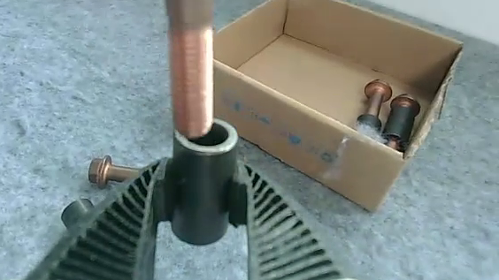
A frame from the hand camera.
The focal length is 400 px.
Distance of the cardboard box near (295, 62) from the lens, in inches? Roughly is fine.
~14 inches

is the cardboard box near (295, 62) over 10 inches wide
Nope

